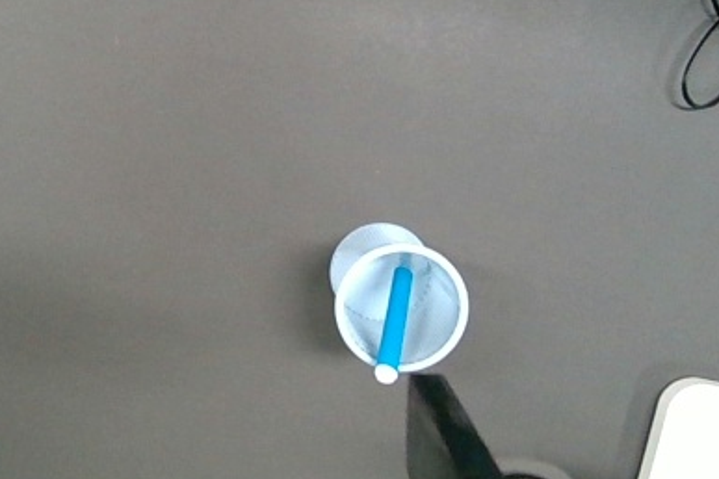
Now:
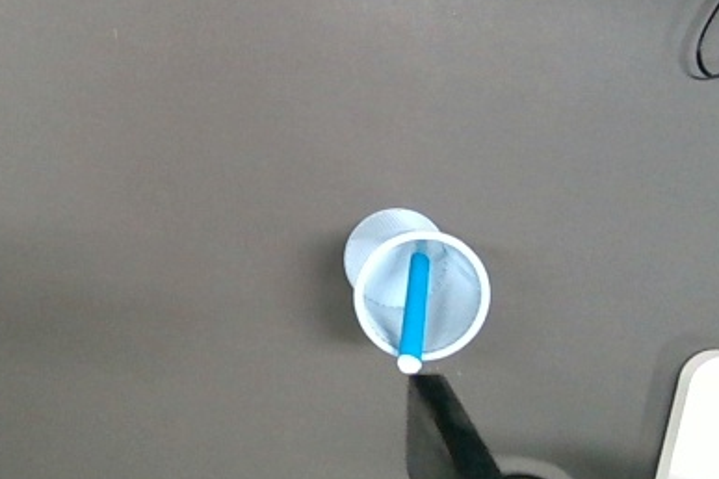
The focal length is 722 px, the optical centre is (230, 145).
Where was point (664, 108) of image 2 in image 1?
[649, 136]
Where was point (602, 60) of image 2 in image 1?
[590, 86]
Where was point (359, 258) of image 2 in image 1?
[343, 269]
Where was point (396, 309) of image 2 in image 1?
[377, 321]
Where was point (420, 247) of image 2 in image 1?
[404, 262]
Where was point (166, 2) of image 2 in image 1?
[166, 13]
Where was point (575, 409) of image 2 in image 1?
[552, 430]
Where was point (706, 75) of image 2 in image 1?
[691, 105]
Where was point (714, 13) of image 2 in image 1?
[700, 46]
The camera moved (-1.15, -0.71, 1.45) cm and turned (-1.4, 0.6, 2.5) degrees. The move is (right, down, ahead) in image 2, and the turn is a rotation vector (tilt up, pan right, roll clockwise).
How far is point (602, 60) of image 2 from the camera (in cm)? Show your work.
Match in image 1: (590, 86)
Lens distortion: small
With the camera's turn undone = (590, 86) rotated by (1.4, -0.6, -2.5) degrees = (578, 53)
Shift in x = 578 - 602 = -24 px
Pixels from centre = 578 - 230 = 348 px
Depth = (focal length · move right - pixels from centre · move ahead) / shift = (722 · (-1.15) - 348 · 1.45) / (-24) = (-830.3 - 504.6) / (-24) = -1334.9 / (-24) = 55.6 cm
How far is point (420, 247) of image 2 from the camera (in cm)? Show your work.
Match in image 1: (404, 262)
Lens distortion: small
With the camera's turn undone = (404, 262) rotated by (1.4, -0.6, -2.5) degrees = (400, 236)
Shift in x = 400 - 420 = -20 px
Pixels from centre = 400 - 230 = 170 px
Depth = (focal length · move right - pixels from centre · move ahead) / shift = (722 · (-1.15) - 170 · 1.45) / (-20) = (-830.3 - 246.5) / (-20) = -1076.8 / (-20) = 53.8 cm
